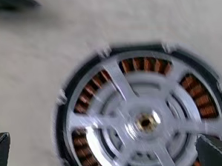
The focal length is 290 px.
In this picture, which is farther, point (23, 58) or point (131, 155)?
point (23, 58)

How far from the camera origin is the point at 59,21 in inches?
7.24

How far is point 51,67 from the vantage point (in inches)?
6.88

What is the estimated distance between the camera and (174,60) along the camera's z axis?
0.145 m

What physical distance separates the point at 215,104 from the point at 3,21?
0.452 feet

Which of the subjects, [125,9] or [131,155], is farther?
[125,9]

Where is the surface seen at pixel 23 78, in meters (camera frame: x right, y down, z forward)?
(-0.053, -0.003, 0.174)

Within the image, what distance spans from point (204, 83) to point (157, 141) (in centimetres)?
3.5

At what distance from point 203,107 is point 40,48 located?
0.329ft

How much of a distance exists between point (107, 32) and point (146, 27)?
0.075 feet

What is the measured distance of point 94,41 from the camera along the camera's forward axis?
178 millimetres

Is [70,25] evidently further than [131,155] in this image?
Yes

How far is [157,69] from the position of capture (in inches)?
5.70

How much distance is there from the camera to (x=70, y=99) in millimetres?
139

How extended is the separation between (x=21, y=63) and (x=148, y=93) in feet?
0.276

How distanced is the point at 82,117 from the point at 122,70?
0.099 feet

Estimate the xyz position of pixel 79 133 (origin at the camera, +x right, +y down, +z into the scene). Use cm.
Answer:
(-1.4, 2.4, 13.4)

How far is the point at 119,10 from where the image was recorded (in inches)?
7.25

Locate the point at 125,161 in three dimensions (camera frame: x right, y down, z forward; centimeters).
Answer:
(0.6, 3.5, 13.0)

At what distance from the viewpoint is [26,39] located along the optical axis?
0.599 feet

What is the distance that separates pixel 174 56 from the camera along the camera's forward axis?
0.146 meters
